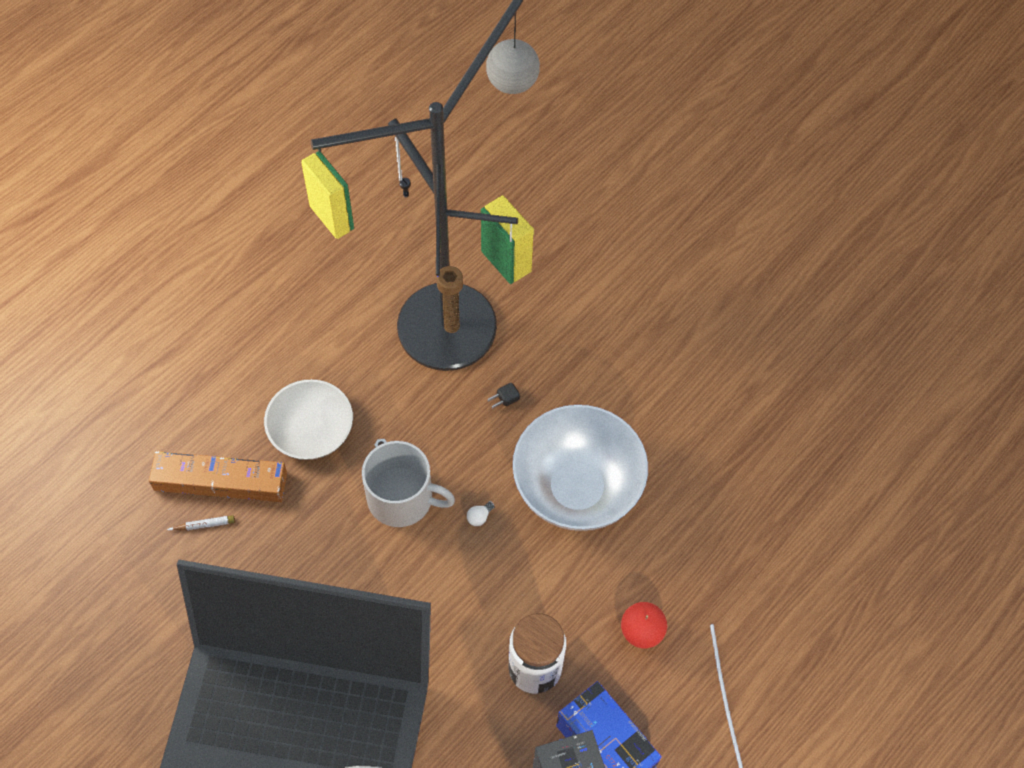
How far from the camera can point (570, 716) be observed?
172.1 centimetres

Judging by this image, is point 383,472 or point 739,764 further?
point 383,472

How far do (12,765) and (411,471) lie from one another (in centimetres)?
63.5

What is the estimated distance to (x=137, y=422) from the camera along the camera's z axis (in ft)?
6.48

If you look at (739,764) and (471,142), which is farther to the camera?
(471,142)

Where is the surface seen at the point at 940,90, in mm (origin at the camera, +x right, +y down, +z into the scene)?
(700, -479, 2272)

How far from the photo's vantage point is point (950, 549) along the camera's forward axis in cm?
190.8

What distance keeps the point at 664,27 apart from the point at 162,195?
868 millimetres

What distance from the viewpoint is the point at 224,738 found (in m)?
1.76

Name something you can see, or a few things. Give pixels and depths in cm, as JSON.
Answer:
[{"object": "mug", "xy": [400, 484], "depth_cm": 193.4}, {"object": "sponge", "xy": [328, 194], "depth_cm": 157.1}]

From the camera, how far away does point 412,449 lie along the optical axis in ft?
6.16

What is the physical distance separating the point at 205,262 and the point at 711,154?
806mm

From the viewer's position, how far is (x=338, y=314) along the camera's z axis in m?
2.06

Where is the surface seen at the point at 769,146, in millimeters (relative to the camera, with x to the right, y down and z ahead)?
(410, -378, 2215)

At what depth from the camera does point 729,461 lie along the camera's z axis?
1963 millimetres

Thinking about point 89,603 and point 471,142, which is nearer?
point 89,603

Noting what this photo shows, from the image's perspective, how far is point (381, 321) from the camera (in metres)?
2.06

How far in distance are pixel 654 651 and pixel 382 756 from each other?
37.9cm
